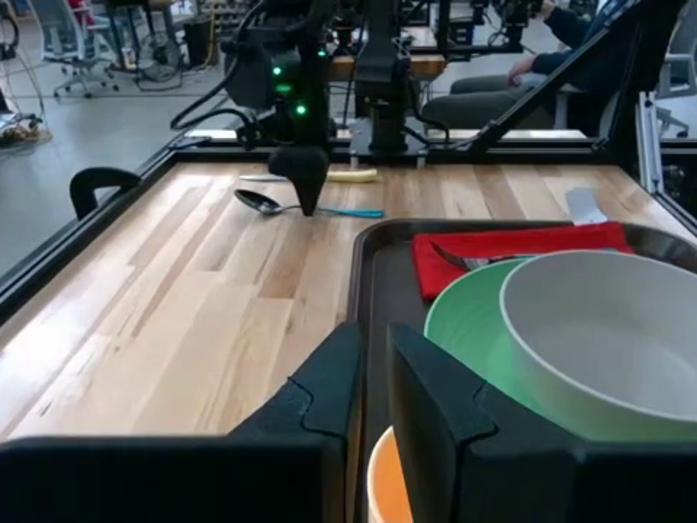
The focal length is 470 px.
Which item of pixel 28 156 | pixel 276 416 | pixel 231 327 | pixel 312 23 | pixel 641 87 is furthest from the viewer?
pixel 28 156

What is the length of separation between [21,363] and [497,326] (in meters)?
0.421

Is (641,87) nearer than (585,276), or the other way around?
(585,276)

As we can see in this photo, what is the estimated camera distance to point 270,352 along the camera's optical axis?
0.411 metres

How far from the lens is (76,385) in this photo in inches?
14.93

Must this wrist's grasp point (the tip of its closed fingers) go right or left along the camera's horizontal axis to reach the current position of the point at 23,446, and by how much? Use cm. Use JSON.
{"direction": "left", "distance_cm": 3.1}

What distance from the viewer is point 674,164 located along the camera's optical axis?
2.354 ft

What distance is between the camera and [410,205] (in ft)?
2.141

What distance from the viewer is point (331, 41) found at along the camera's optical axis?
0.584 m

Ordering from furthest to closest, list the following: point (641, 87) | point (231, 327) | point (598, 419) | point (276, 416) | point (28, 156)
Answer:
1. point (28, 156)
2. point (641, 87)
3. point (231, 327)
4. point (598, 419)
5. point (276, 416)

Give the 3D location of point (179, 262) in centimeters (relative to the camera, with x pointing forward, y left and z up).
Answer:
(53.9, 19.6, -0.1)

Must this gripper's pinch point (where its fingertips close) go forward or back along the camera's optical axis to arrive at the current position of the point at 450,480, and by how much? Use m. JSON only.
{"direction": "back", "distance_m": 0.039}

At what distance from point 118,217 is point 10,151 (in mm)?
3815

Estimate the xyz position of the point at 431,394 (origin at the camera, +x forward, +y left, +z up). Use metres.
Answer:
(0.076, -0.013, -0.021)

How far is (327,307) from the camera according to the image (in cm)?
46.4

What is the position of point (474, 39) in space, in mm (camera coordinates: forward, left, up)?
(2274, -601, 1064)

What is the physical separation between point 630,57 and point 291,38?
0.499m

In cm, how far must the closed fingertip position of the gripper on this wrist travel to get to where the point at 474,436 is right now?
4.9

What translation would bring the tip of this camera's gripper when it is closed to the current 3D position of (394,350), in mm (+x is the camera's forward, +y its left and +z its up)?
(-12, -2, 2)

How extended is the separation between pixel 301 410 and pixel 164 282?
479 mm

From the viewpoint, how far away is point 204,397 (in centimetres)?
36.7

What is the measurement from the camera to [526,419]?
0.211 feet

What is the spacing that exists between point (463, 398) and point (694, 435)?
273 mm

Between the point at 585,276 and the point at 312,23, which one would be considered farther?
the point at 312,23

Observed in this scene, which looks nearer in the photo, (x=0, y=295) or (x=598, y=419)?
(x=598, y=419)

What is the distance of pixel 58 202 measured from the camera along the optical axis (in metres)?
2.733

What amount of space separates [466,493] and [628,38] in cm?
78.8
